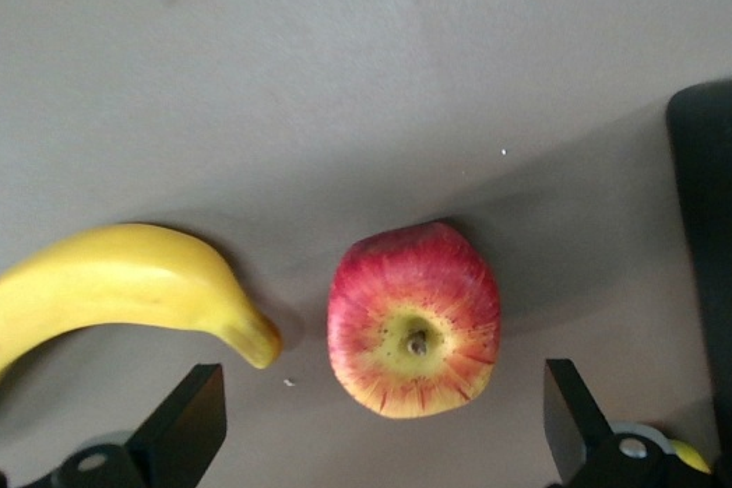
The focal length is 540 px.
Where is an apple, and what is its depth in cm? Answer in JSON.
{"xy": [412, 305], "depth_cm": 18.4}
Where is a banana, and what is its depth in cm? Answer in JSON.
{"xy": [130, 273], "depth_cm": 20.8}
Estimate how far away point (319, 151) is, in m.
0.234
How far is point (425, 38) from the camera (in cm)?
22.9
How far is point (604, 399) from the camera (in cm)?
25.4
